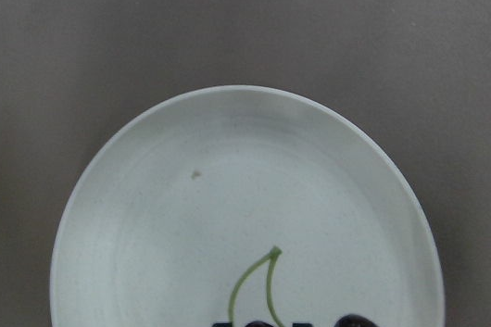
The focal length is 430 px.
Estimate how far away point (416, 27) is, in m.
0.256
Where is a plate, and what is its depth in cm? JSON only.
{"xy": [227, 172], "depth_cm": 25.3}
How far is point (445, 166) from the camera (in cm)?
23.6
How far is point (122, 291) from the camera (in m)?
0.246
